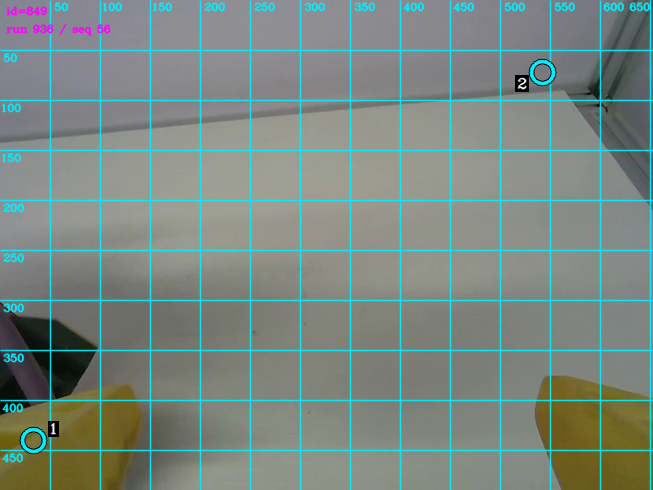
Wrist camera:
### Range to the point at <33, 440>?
6.8 cm.

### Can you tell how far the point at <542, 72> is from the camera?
51.0 cm.

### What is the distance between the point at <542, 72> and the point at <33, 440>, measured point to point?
60.6 cm.

